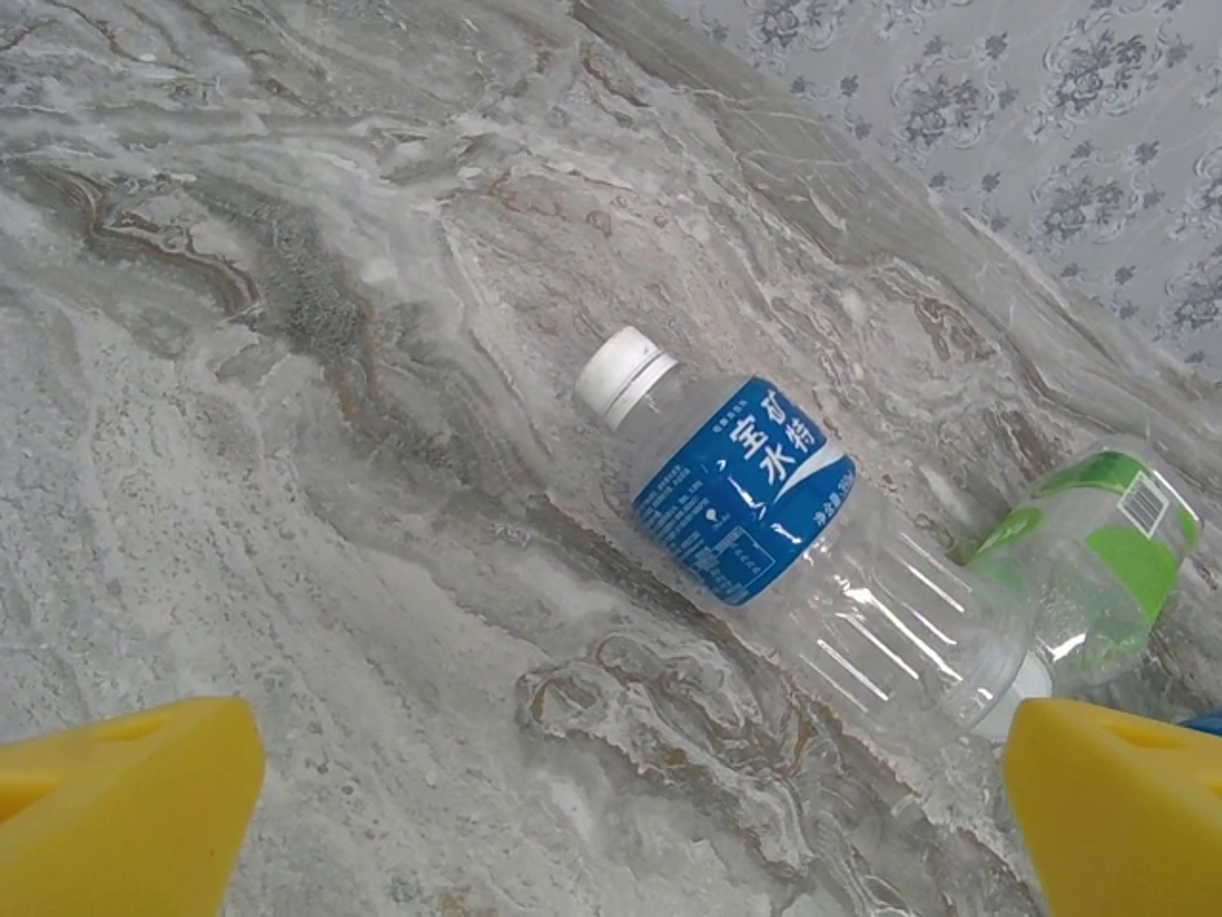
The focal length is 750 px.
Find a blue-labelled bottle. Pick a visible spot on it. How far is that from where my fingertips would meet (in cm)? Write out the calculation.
Where the fingertips would meet: at (630, 741), depth ≈ 9.3 cm
Blue-labelled bottle: at (881, 629), depth ≈ 22.0 cm
Ahead = object depth - fingertip depth = 22.0 - 9.3 = 12.7 cm
Right of the fingertips ≈ 7.5 cm
Down from the fingertips ≈ 1.5 cm
Straight-line distance = √(ahead² + right² + down²) = √(12.7² + 7.5² + 1.5²) = 14.8 cm
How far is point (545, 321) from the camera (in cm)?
29.6
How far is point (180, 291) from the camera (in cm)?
23.9
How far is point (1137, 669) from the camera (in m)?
0.33
